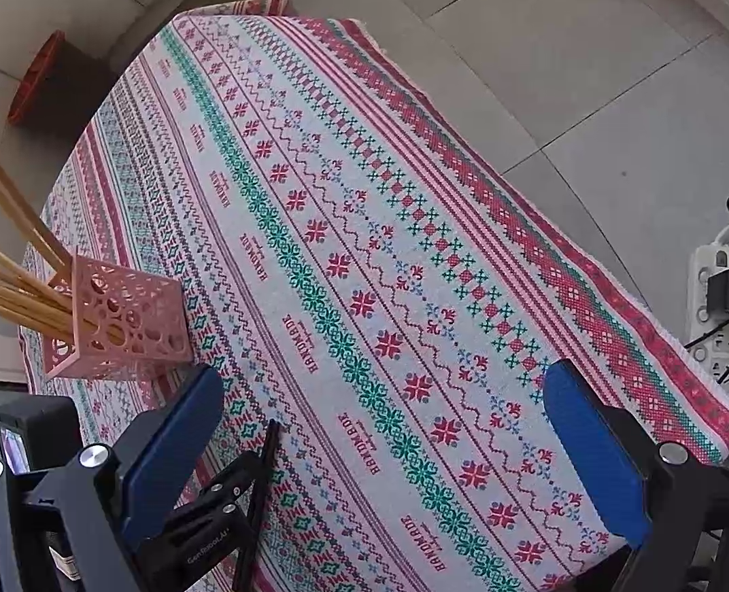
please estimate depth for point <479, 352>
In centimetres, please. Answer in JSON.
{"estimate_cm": 21.7}
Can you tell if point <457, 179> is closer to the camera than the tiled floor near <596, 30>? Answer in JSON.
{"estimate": true}
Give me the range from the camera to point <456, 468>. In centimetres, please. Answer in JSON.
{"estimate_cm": 21.5}
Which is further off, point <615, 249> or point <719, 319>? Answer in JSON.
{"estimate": "point <615, 249>"}
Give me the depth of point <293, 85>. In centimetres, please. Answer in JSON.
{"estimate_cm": 29.9}
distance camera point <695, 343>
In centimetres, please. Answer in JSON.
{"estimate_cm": 34.2}
